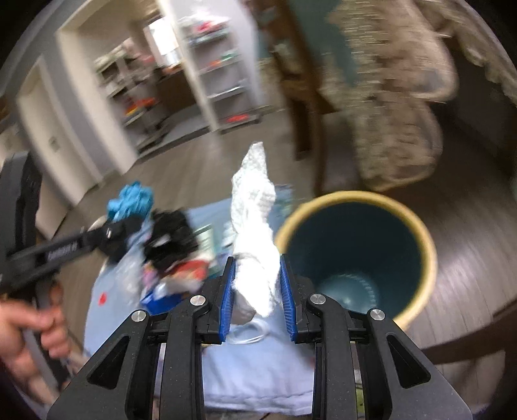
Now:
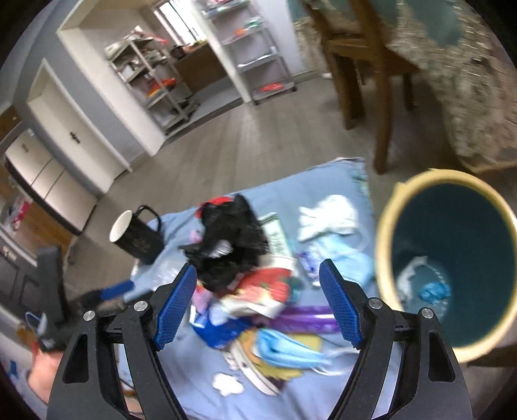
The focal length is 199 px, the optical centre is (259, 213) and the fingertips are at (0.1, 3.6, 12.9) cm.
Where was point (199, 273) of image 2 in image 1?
[147, 259]
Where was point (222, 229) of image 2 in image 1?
[164, 227]
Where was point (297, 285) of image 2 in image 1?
[211, 274]
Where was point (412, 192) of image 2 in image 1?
[312, 209]
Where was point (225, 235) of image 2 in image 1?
[166, 231]
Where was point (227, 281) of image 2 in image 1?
[166, 266]
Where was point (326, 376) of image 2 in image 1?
[235, 344]
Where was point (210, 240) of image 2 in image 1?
[155, 234]
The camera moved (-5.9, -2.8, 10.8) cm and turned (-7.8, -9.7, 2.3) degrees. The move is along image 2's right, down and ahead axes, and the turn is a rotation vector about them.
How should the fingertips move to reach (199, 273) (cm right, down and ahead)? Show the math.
Same point in image 1: (147, 259)
Lens distortion: too large to triangulate
Depth ≈ 19.8 cm
Right of the camera ≈ -6.3 cm
Down from the camera ≈ 6.4 cm
Offset = (right, down, depth) − fingertips = (-6.3, 6.4, 19.8) − (0.1, 3.6, 12.9) = (-6.4, 2.8, 6.9) cm
Is that point where the fingertips would close? no
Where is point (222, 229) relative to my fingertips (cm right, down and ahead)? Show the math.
Same point in image 1: (164, 227)
Lens distortion: small
Without the rotation = (164, 227) rotated by (7.8, 9.7, -2.3) degrees = (203, 203)
Parallax in y = 203 − 229 = -26 px
Pixels from centre = 203 − 213 = -10 px
Depth = (focal length × move down − pixels from centre × move ahead) ÷ parallax = (199 × (-2.8) − (-10) × 10.8) ÷ (-26) = (-557.2 − (-108)) ÷ (-26) = -449.2 ÷ (-26) = 17.3 cm
Right of the camera = (x − centre x) × depth ÷ focal length = (222 − 259) × 17.3 ÷ 199 = -3.2 cm
Down from the camera = (y − centre y) × depth ÷ focal length = (229 − 213) × 17.3 ÷ 199 = 1.4 cm
Offset = (right, down, depth) − fingertips = (-3.2, 1.4, 17.3) − (0.1, 3.6, 12.9) = (-3.3, -2.2, 4.4) cm
Is that point where the fingertips would close? no
